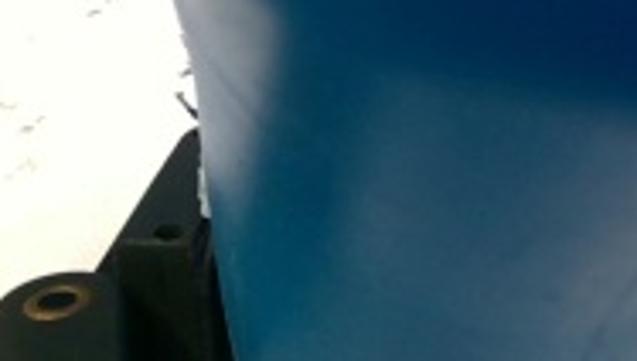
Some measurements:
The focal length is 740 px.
Verify: the point at x=90, y=349 has smaller depth from the camera than the point at x=134, y=83.
(A) Yes
(B) No

A

What is the depth value of the point at x=66, y=1?
(A) 10 cm
(B) 40 cm
(C) 16 cm
(D) 25 cm

D

Depth reading at the point at x=110, y=56?
(A) 12 cm
(B) 23 cm

B

In three-dimensional space, how far apart are the point at x=56, y=171 and the point at x=110, y=56?
(A) 5 cm
(B) 9 cm

A

How far back from the lens is the point at x=56, y=171?
(A) 21 cm
(B) 12 cm

A

How far is it from the point at x=90, y=349 over to the point at x=66, y=1?
(A) 11 cm
(B) 21 cm
(C) 6 cm

B

How far back from the lens is the point at x=52, y=66?
(A) 23 cm
(B) 39 cm
(C) 14 cm

A

